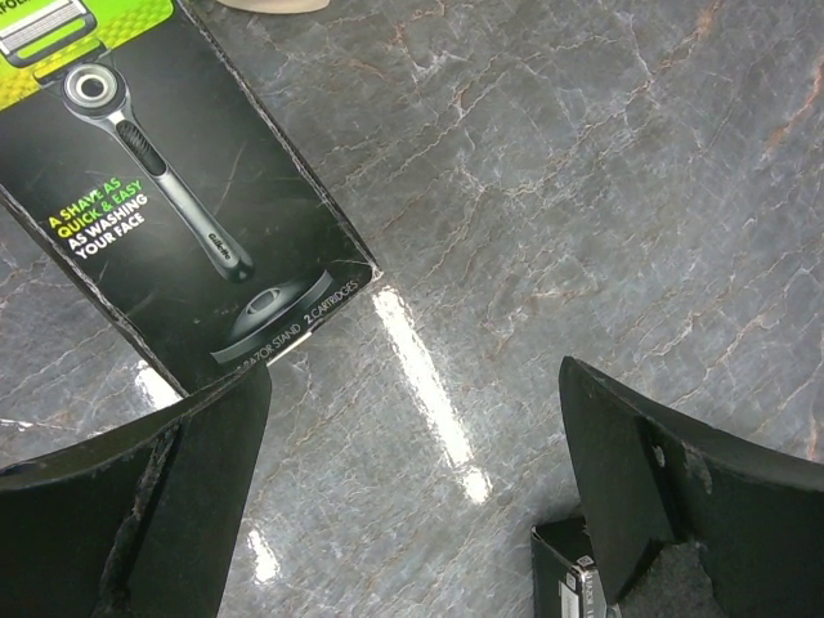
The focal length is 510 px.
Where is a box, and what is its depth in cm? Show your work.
Pixel: (147, 168)
Opposite edges: (47, 249), (251, 95)
Size in pixels = sqrt((251 - 47)**2 + (249 - 95)**2) = 256 px
Actual size ~ 9.9 cm
Depth = focal length * actual size / size in pixels = 510 * 9.9 / 256 = 19.7 cm
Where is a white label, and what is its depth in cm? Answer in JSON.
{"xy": [568, 599], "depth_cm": 28.1}
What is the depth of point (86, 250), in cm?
19.2
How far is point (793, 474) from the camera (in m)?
0.066
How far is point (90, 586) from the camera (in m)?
0.070
